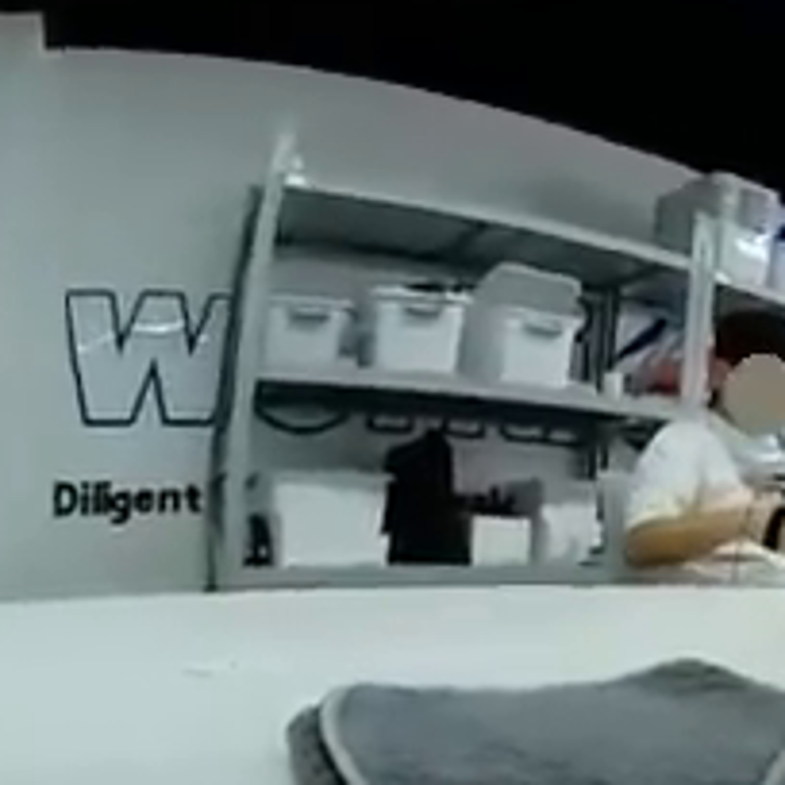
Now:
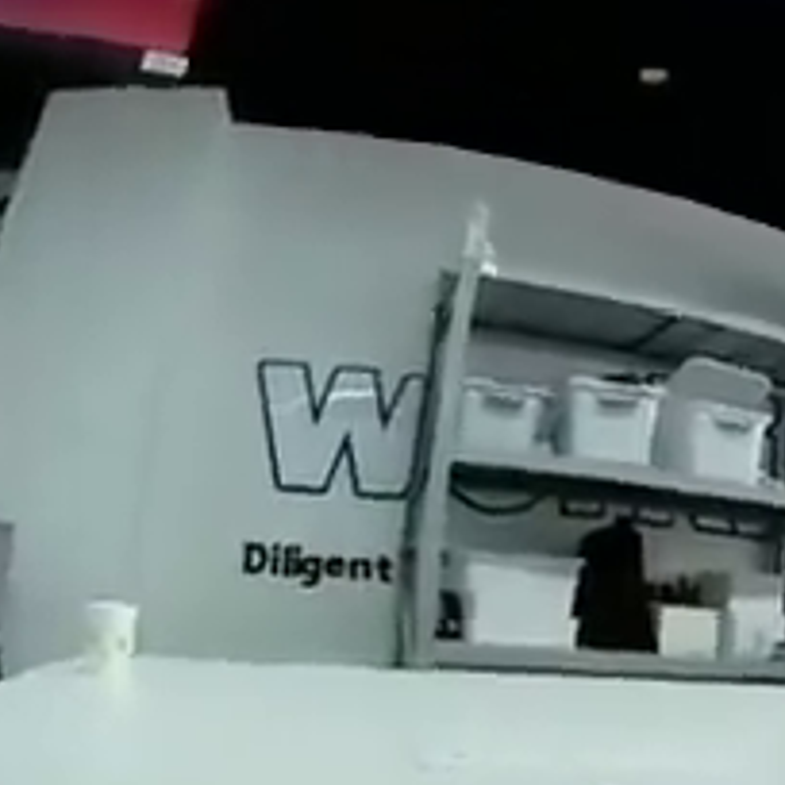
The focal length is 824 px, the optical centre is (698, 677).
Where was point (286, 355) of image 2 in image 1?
[93, 285]
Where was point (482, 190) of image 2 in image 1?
[294, 103]
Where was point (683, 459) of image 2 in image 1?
[491, 367]
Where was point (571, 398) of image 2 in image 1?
[377, 309]
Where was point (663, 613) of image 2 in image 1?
[475, 524]
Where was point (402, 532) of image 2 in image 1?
[210, 459]
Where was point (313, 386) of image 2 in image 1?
[119, 314]
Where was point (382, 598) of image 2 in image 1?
[192, 529]
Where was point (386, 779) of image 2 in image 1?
[157, 693]
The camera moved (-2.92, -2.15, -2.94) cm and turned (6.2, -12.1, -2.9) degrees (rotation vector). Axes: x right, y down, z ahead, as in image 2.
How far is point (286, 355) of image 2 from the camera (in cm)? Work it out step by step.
Match in image 1: (93, 285)
Lens distortion: too large to triangulate
Depth ≈ 238.5 cm
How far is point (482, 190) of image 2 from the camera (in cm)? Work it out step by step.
Match in image 1: (294, 103)
Lens distortion: too large to triangulate
Depth ≈ 262.3 cm
